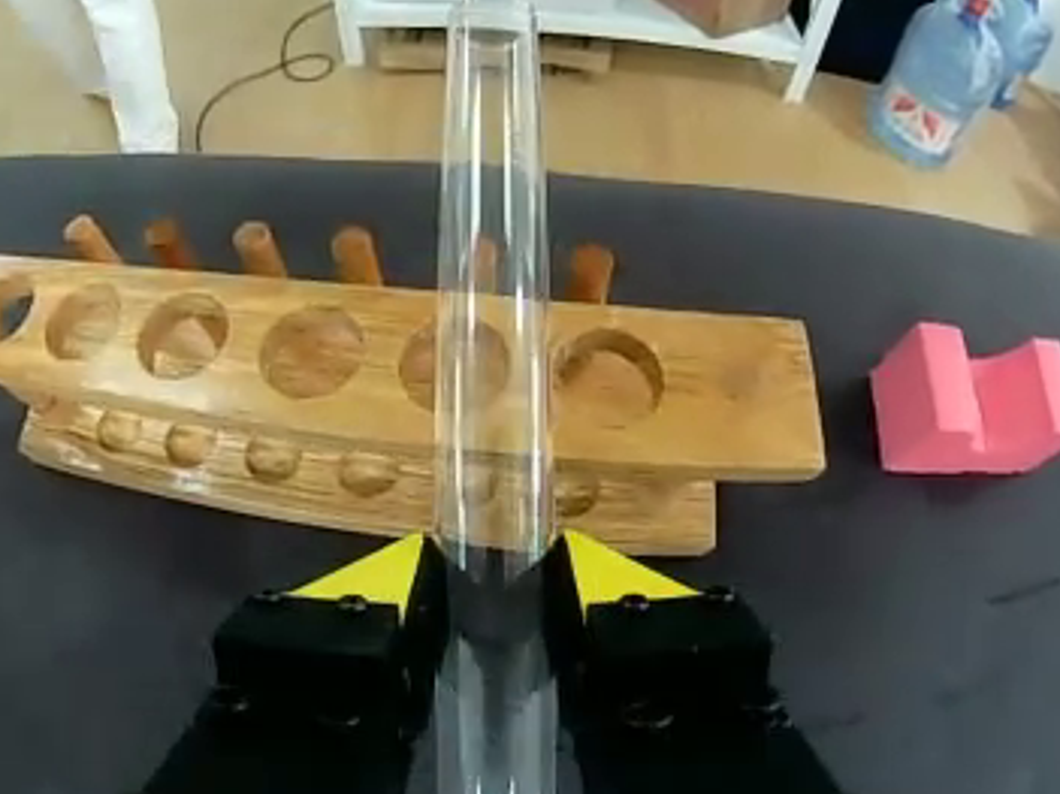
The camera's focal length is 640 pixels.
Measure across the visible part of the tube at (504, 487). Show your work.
Physical size ≈ 1.8 cm
Edges: (436, 487), (551, 487)
Apparent size = 551 − 436 = 115 px
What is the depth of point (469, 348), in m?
0.104
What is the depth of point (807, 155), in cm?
138.7
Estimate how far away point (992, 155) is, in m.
1.446
